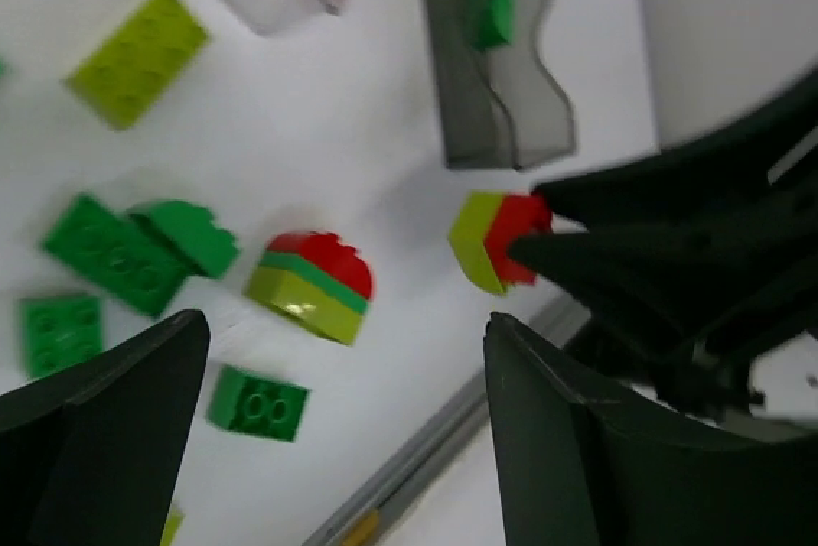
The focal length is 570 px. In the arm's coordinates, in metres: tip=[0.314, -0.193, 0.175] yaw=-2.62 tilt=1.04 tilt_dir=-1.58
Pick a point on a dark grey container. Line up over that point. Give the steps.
Dark grey container: pixel (494, 57)
Where the gripper would land: (133, 287)
Error right in the image: about 0.280 m
Error up in the image: about 0.167 m
Image right, in the arm's axes = (cos(yaw), sin(yaw)) = (cos(-2.62), sin(-2.62)) = (-0.867, -0.498)
Image up, in the arm's axes = (-sin(yaw), cos(yaw)) = (0.498, -0.867)
Move = error right * image right + error up * image up = 0.280 * (-0.867, -0.498) + 0.167 * (0.498, -0.867) = (-0.160, -0.284) m
Target = tip + move = (0.314, -0.193) + (-0.160, -0.284) = (0.154, -0.477) m
Distance to move = sqrt((-0.160)^2 + (-0.284)^2) = 0.326 m
Lined up to begin with (within 0.02 m)? 0.326 >= 0.02, so no
